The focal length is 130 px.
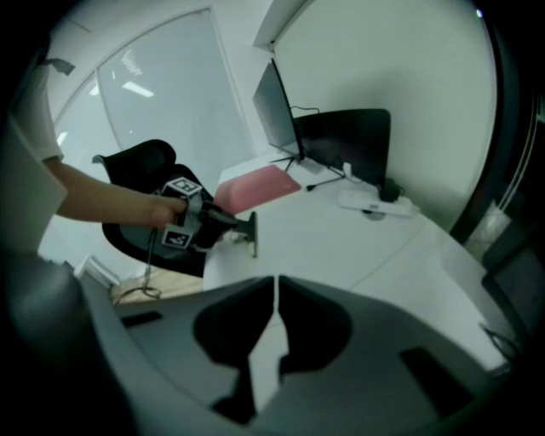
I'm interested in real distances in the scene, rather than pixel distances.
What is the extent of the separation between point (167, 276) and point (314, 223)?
1.756 metres

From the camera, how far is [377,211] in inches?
11.50

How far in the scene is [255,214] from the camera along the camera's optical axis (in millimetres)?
414

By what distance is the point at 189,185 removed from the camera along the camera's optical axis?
10.48 inches

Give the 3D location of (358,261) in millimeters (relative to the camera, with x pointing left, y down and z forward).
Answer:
(-162, 94, 223)

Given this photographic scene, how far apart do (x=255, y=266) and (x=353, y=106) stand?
755mm

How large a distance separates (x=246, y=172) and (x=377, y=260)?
2.759 feet

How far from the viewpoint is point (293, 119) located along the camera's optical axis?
0.368m

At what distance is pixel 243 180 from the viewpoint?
0.729 meters

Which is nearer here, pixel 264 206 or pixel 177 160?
pixel 264 206

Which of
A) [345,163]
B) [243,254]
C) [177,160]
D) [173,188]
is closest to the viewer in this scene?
[173,188]

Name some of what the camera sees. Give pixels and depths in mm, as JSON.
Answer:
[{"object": "clip", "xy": [253, 233], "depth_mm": 341}]

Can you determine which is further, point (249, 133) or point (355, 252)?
point (249, 133)

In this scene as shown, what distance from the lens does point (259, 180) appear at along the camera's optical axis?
0.663 m

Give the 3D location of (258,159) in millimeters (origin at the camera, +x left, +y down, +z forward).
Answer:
(154, -471, 1038)

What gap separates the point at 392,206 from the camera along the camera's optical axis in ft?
0.874

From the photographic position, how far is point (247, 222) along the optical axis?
1.213 ft

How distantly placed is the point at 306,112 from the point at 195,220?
3.281 feet
